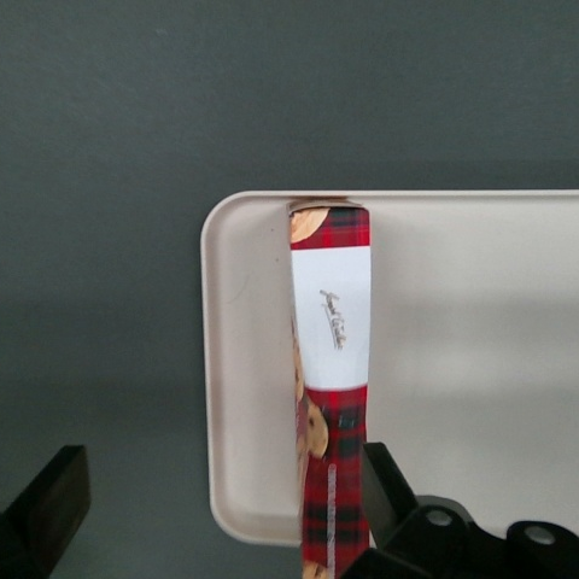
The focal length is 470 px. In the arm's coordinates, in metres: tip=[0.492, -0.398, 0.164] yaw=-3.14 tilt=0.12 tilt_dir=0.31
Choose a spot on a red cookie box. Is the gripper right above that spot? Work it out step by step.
Red cookie box: pixel (331, 361)
Where the gripper would land: (262, 326)
Offset right in the image ≈ 0.042 m
Offset up in the image ≈ 0.009 m, ignoring height (the point only appears below the landing spot because of the viewpoint)
Image right, in the arm's axes = (cos(yaw), sin(yaw)) = (cos(-3.14), sin(-3.14)) = (-1.000, -0.002)
Image up, in the arm's axes = (-sin(yaw), cos(yaw)) = (0.002, -1.000)
Move = offset right × image right + offset up × image up = 0.042 × (-1.000, -0.002) + 0.009 × (0.002, -1.000) = (-0.042, -0.009) m
New position = tip + move = (0.492, -0.398) + (-0.042, -0.009) = (0.450, -0.407) m
Length of the move = √((-0.042)² + (-0.009)²) = 0.043 m
Lined up (within 0.02 m)? 0.043 ≥ 0.02, so no
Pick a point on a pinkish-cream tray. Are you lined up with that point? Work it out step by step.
Pinkish-cream tray: pixel (493, 350)
Where the gripper would land: (262, 326)
Offset right in the image ≈ 0.152 m
Offset up in the image ≈ -0.013 m
Image right, in the arm's axes = (cos(yaw), sin(yaw)) = (cos(-3.14), sin(-3.14)) = (-1.000, -0.002)
Image up, in the arm's axes = (-sin(yaw), cos(yaw)) = (0.002, -1.000)
Move = offset right × image right + offset up × image up = 0.152 × (-1.000, -0.002) + (-0.013) × (0.002, -1.000) = (-0.152, 0.013) m
New position = tip + move = (0.492, -0.398) + (-0.152, 0.013) = (0.340, -0.385) m
Length of the move = √((-0.152)² + 0.013²) = 0.153 m
Lined up (within 0.02 m)? 0.153 ≥ 0.02, so no
